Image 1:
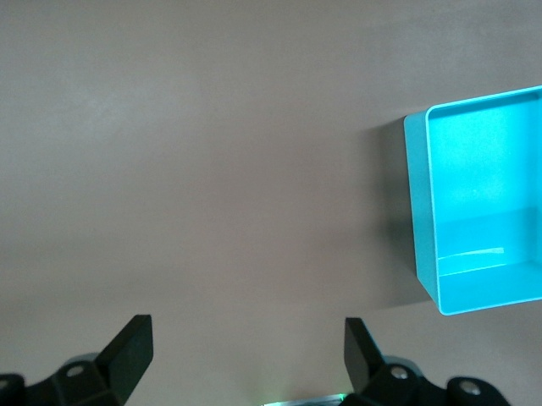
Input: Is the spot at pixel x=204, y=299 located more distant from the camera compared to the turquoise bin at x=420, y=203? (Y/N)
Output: Y
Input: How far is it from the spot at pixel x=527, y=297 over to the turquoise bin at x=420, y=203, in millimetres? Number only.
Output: 219
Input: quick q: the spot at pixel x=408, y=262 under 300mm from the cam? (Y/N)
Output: N
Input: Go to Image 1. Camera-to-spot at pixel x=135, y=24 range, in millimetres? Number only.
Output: 495
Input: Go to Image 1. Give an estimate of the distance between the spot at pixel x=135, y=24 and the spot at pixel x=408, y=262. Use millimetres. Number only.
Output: 602
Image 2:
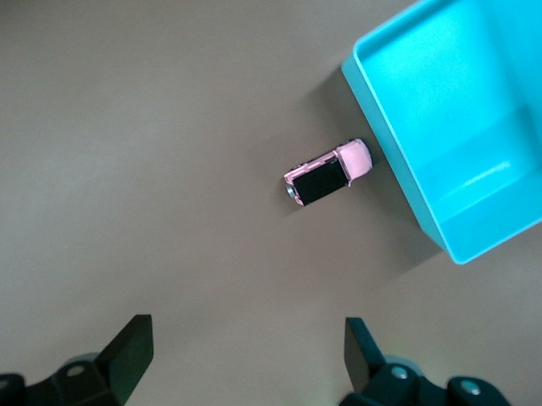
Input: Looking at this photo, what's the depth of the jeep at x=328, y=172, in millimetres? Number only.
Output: 454
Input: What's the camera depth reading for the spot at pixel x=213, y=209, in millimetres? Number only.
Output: 504
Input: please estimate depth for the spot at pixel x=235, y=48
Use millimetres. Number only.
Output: 446
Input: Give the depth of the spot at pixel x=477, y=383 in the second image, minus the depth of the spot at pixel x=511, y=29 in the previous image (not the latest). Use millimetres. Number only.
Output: -410
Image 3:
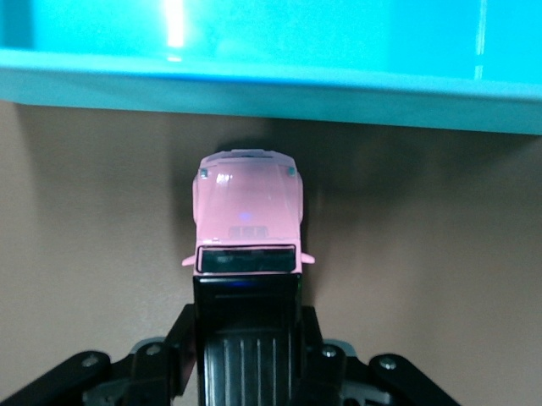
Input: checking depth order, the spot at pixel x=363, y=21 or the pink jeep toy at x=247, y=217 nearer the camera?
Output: pink jeep toy at x=247, y=217
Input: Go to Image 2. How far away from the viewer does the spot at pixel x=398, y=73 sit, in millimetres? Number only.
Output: 468
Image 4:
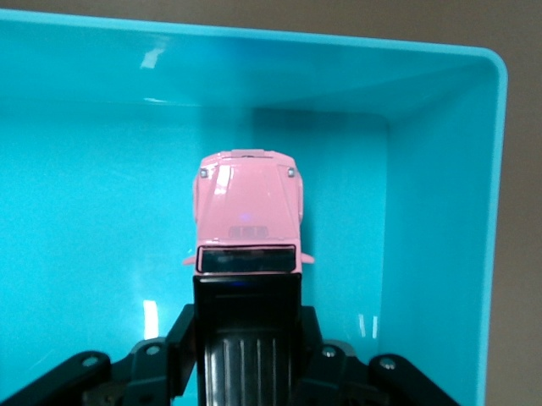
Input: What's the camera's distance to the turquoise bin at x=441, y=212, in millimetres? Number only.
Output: 208
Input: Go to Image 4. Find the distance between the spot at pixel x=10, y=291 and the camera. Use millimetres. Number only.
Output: 236
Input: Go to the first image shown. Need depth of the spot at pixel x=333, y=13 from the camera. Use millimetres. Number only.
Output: 496
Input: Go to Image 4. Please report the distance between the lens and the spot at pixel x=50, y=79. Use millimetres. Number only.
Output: 200
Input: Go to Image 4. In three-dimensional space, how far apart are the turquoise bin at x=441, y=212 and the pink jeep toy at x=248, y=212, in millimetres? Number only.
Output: 134
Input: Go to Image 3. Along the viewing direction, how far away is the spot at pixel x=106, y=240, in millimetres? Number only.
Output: 174
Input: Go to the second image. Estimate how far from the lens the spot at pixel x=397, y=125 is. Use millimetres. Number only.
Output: 488
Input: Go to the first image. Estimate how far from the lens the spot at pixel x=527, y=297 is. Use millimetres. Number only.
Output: 506
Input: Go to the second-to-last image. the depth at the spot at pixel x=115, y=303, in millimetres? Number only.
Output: 177
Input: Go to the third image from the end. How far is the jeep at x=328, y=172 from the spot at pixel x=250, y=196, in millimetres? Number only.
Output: 124
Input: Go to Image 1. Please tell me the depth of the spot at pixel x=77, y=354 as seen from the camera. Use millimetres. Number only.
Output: 629
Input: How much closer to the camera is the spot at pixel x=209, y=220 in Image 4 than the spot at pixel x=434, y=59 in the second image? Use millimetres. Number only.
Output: 320
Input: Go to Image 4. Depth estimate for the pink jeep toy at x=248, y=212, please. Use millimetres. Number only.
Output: 145
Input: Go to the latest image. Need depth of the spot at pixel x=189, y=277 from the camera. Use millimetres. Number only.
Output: 251
